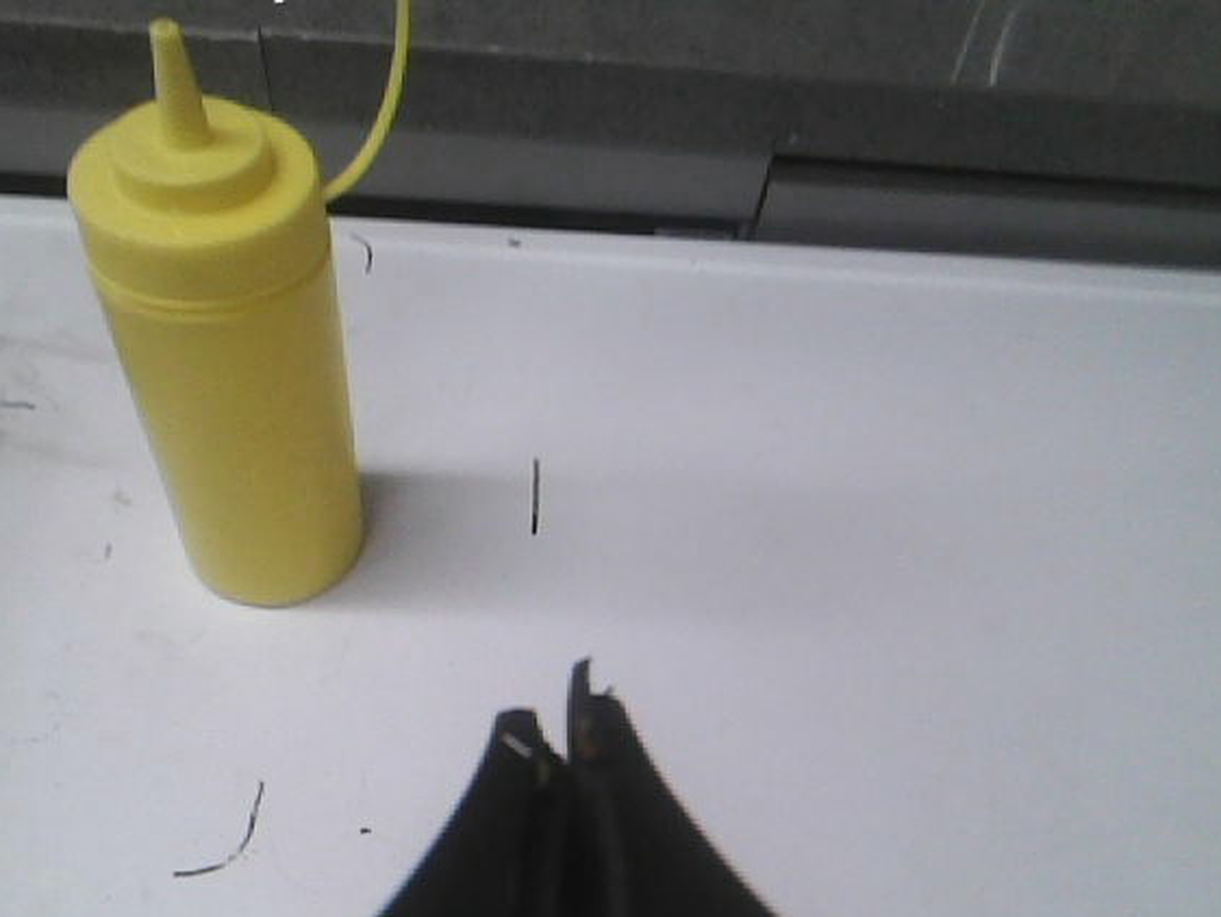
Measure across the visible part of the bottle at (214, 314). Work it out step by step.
Physical size ≈ 5.8 cm
Edge pixels: (116, 342), (334, 281)
Size in the image = √((334 − 116)² + (342 − 281)²) = 226 px
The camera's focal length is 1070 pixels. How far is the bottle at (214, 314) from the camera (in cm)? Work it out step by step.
Distance from the camera = focal length × physical size / size in the image = 1070 × 5.8 / 226 = 27.5 cm
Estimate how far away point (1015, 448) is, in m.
0.454
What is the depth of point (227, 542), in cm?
34.7
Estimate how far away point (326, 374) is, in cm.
30.9
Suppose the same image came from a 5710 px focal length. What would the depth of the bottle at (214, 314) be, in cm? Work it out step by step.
Distance from the camera = focal length × physical size / size in the image = 5710 × 5.8 / 226 = 146.5 cm
